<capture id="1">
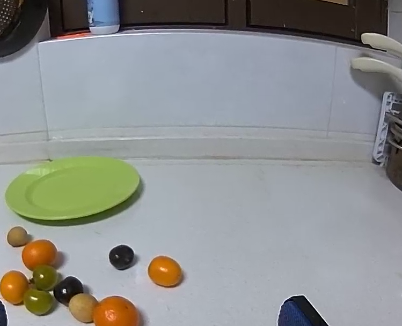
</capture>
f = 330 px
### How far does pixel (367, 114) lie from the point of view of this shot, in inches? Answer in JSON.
{"answer_in": 26.4}

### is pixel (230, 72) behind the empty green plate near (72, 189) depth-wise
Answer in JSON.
{"answer": true}

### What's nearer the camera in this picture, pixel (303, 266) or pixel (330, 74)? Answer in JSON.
{"answer": "pixel (303, 266)"}

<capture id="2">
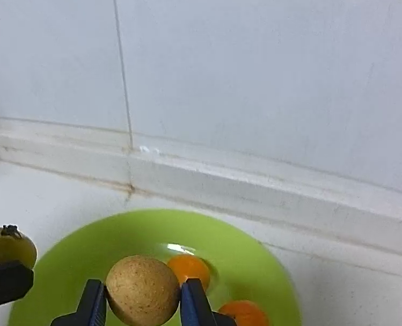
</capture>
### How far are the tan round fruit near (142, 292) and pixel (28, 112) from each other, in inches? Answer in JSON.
{"answer_in": 12.9}

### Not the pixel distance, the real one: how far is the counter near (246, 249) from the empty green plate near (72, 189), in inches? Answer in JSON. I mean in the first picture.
{"answer_in": 11.6}

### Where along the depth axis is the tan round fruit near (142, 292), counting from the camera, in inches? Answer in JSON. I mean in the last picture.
{"answer_in": 4.1}

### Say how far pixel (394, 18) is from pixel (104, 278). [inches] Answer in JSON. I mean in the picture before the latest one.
{"answer_in": 31.4}

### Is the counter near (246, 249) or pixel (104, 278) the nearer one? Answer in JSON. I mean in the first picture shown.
{"answer": "pixel (104, 278)"}

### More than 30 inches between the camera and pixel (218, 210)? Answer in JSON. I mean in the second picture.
{"answer": false}

